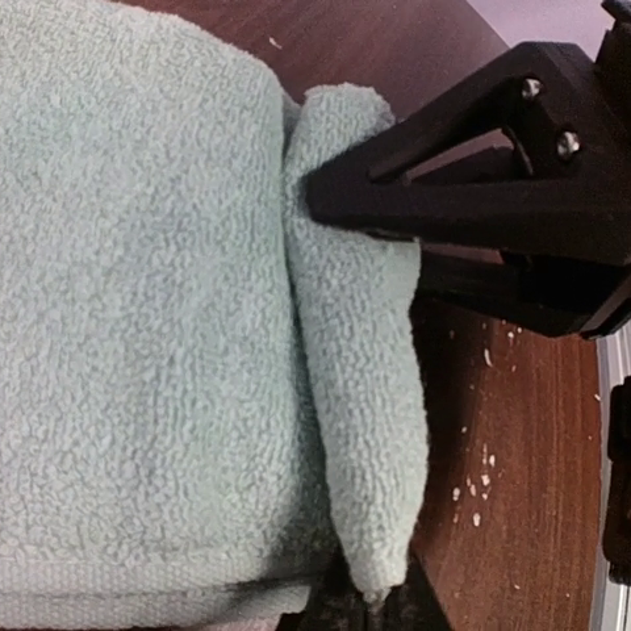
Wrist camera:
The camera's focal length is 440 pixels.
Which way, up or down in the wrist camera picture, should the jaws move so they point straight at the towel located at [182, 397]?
up
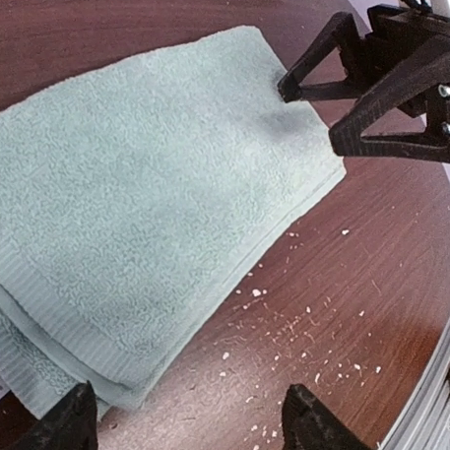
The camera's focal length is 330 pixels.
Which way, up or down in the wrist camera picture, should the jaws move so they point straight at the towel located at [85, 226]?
up
